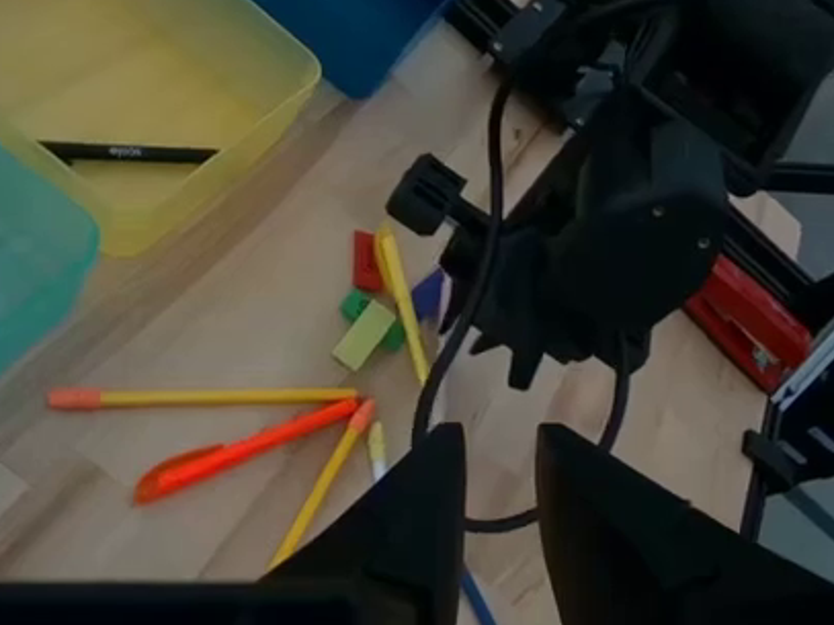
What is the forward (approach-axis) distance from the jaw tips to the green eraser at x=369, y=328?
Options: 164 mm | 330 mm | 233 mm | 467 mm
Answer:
330 mm
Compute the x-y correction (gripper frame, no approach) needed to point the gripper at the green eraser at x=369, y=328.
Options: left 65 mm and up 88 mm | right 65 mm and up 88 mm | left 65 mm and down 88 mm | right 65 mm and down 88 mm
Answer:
left 65 mm and down 88 mm
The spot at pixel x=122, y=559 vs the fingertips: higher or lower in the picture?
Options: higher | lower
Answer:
lower
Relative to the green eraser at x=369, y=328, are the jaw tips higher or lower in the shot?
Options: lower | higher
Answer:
lower
